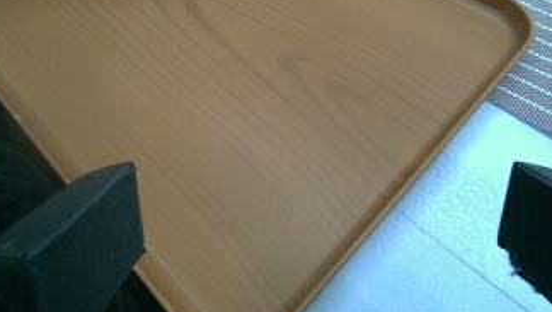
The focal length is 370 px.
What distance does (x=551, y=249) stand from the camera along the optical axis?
0.075 metres

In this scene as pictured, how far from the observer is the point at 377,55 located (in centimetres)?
22.7

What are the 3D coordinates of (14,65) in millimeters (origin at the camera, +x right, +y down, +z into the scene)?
(-180, -62, 256)

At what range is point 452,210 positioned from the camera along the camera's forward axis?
0.590ft

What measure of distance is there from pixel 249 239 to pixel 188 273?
0.032 metres

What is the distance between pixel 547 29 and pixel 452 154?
11.8 centimetres

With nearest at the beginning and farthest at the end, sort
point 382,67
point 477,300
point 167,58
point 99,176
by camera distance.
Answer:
point 99,176
point 477,300
point 382,67
point 167,58

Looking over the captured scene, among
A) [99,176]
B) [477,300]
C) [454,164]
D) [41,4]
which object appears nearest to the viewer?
[99,176]

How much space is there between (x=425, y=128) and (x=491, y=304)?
0.090m

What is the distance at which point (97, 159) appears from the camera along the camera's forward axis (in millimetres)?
211

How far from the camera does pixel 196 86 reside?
22.9 cm

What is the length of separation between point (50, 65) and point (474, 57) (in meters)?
0.276

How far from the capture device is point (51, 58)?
0.256 metres

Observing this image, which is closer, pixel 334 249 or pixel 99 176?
pixel 99 176

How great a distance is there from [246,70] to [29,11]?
186mm

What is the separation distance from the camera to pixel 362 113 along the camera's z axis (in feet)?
0.681

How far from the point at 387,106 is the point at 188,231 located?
12.7 centimetres

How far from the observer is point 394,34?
0.234m

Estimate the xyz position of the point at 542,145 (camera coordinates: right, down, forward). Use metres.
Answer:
(0.142, -0.005, 0.192)

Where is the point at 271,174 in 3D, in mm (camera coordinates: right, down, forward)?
(-2, 10, 194)

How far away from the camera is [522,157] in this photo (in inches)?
7.49

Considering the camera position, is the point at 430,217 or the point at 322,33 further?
the point at 322,33
